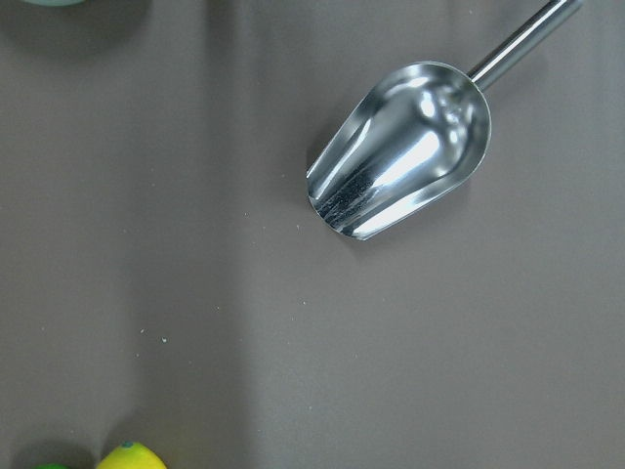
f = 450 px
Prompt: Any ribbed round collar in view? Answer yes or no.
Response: No

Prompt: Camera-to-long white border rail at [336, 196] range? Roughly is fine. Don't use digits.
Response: Not visible

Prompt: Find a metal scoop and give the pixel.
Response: [400, 166]

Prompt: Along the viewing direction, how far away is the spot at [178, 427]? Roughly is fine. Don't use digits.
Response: Thirty-seven centimetres

